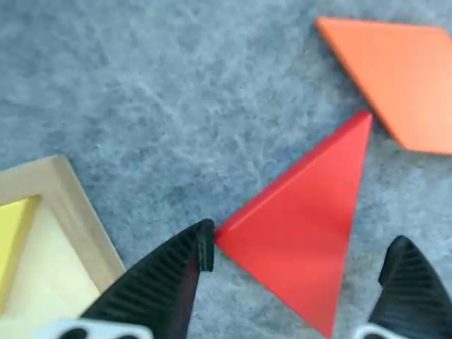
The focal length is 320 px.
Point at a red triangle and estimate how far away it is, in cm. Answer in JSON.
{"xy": [287, 236], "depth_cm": 11.5}
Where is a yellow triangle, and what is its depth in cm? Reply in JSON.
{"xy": [16, 215], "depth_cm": 11.2}
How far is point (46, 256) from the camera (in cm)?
12.8
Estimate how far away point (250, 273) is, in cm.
12.1
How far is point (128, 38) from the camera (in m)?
0.10
